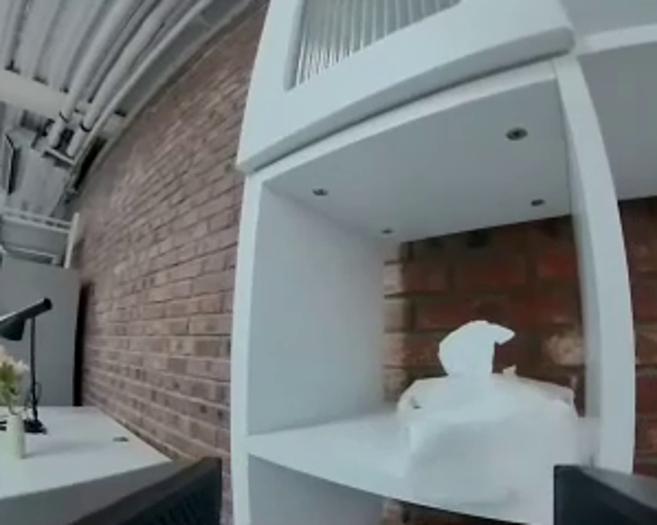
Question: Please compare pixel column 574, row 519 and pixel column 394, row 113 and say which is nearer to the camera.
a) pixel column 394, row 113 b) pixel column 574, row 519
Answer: b

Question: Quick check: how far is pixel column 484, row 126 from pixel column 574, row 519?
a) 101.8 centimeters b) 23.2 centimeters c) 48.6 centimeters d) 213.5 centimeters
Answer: b

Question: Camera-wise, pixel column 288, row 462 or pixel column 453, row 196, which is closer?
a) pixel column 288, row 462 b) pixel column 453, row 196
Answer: a

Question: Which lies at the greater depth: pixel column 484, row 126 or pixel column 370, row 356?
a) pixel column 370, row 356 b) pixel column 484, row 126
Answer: a

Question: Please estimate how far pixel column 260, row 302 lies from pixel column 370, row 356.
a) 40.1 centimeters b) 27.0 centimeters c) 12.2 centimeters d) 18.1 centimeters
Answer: d

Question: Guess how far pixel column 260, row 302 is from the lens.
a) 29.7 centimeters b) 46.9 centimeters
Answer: a

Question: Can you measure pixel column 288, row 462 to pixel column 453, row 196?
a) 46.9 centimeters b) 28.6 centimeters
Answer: b

